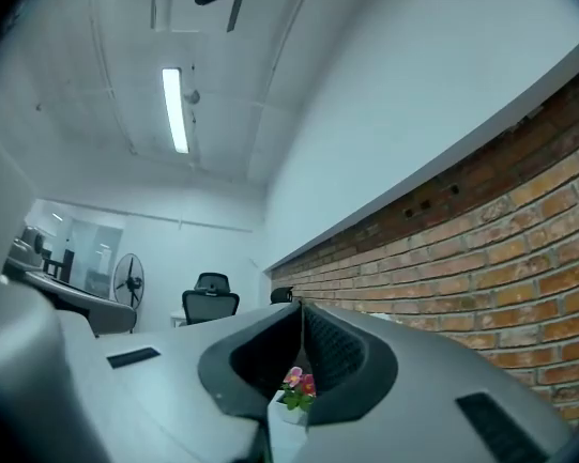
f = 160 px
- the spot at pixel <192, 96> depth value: 1.27 metres
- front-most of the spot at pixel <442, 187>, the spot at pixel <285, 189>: the spot at pixel <442, 187>
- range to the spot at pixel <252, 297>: 2.48 metres
